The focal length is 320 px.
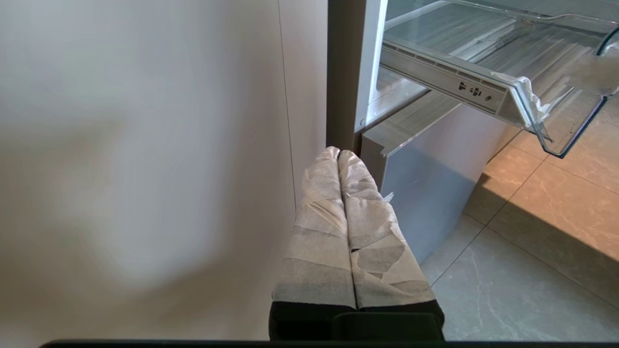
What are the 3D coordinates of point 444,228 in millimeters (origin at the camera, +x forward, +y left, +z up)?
(1056, -455, -168)

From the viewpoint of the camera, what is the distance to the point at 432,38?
21.36 inches

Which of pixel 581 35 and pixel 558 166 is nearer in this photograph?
pixel 581 35

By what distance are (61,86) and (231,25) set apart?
0.132 m

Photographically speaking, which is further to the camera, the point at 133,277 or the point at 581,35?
the point at 581,35

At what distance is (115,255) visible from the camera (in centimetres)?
29.9

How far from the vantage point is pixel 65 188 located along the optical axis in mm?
236

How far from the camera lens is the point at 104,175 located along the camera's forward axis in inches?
9.89

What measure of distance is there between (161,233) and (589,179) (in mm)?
1800

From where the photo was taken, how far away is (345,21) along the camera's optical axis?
358 millimetres

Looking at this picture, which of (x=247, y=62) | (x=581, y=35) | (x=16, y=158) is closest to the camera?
(x=16, y=158)

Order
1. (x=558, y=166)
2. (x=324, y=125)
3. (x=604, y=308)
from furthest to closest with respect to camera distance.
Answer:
(x=558, y=166) > (x=604, y=308) > (x=324, y=125)

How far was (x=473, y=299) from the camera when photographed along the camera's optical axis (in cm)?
106.5

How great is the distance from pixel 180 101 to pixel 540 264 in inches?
53.49

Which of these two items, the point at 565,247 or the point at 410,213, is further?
the point at 565,247

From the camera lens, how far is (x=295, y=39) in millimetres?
324

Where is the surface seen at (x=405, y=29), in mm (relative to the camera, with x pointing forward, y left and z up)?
(508, -155, 244)

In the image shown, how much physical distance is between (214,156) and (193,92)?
0.074 meters

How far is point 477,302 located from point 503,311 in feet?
0.272

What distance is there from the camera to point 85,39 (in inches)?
7.85

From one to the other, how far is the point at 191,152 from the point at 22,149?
0.121 m

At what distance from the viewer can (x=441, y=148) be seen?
56.8 cm

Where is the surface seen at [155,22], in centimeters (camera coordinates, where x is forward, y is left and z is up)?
(22.3, 11.0, 11.2)
